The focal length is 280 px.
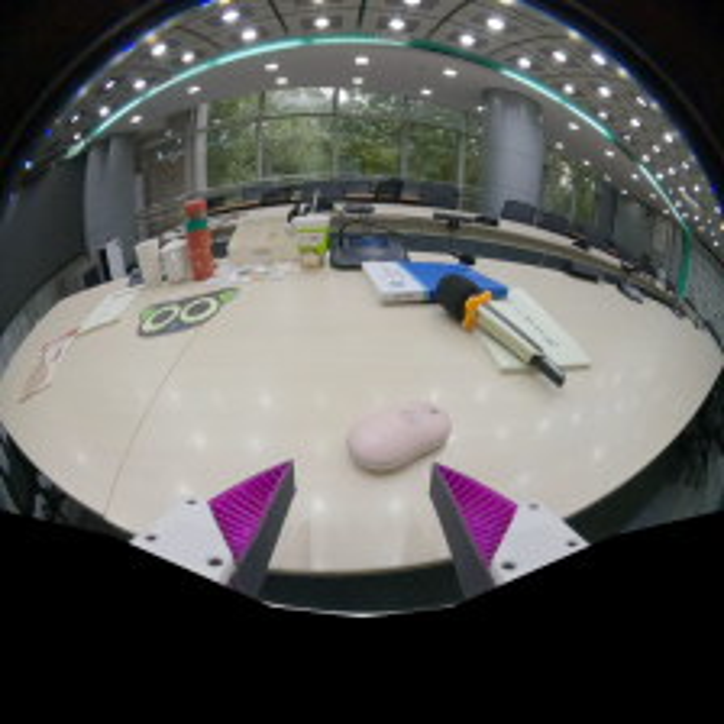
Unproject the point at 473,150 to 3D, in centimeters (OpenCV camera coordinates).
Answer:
(225.0, -427.1, 416.7)

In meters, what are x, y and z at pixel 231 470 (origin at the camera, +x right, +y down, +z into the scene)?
(-0.123, 0.102, 0.230)

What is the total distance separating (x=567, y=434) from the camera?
10.54 inches

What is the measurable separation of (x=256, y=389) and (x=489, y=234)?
77.59 inches

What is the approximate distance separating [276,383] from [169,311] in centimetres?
36.8

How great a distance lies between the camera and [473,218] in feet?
5.39

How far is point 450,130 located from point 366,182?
2.21m

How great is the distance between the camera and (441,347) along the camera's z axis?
1.344ft

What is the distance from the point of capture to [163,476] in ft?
0.69

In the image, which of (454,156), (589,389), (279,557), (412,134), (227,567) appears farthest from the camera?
(454,156)

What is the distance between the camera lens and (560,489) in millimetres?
209

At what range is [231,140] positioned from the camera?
3.44 metres

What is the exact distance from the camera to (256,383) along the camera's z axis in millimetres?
331

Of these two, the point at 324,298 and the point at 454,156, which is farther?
the point at 454,156

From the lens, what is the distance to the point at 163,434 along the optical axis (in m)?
0.25

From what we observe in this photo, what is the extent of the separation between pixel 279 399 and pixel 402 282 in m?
0.35

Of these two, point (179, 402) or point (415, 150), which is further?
point (415, 150)

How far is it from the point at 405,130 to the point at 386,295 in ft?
17.80

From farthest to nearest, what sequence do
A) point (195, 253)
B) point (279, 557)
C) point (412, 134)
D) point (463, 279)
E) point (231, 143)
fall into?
1. point (412, 134)
2. point (231, 143)
3. point (195, 253)
4. point (463, 279)
5. point (279, 557)

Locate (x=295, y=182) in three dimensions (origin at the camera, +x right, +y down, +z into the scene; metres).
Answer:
(-1.202, -3.216, 4.259)

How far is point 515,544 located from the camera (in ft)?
0.23

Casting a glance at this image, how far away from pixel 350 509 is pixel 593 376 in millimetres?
442

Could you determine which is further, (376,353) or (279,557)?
(376,353)
